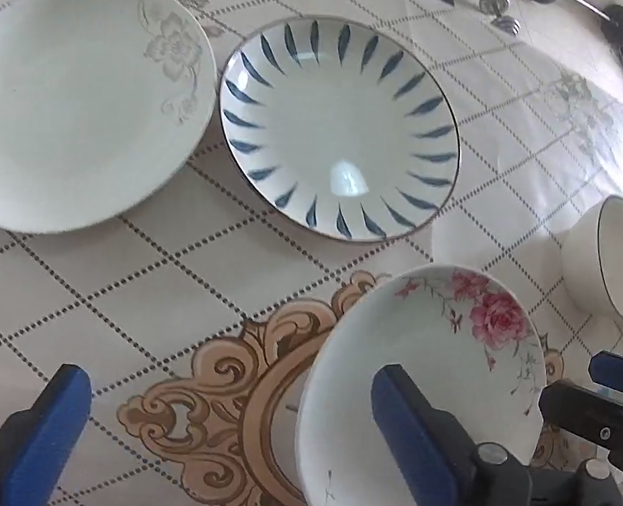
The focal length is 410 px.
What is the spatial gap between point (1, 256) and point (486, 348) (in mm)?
345

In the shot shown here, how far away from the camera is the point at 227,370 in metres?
0.246

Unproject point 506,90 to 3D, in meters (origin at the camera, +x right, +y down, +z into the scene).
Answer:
(0.209, -0.163, 0.369)

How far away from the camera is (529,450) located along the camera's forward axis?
252 millimetres

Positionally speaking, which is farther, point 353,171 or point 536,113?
point 536,113

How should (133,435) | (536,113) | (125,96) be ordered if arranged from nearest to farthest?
(133,435) → (125,96) → (536,113)

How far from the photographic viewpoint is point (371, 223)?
28.3cm

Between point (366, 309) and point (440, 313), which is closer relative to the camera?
point (366, 309)

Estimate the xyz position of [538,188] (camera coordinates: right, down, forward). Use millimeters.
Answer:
(224, -60, 355)

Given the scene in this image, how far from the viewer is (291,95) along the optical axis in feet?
0.954

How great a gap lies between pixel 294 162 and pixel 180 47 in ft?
0.395

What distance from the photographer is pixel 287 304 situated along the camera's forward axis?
0.867 feet

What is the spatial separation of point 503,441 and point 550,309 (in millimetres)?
134

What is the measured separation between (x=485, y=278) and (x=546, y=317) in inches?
4.86

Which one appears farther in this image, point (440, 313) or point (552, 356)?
point (552, 356)

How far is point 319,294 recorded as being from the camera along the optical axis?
27.2cm

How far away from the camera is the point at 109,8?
252 millimetres

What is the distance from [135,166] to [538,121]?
39.3 cm

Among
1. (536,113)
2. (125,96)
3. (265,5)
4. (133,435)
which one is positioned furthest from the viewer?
(536,113)

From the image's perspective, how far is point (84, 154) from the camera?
0.796ft

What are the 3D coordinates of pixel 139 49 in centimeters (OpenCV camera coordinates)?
(-12.4, -15.7, 26.4)

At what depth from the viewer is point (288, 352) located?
259 mm

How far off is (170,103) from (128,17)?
8.8 centimetres
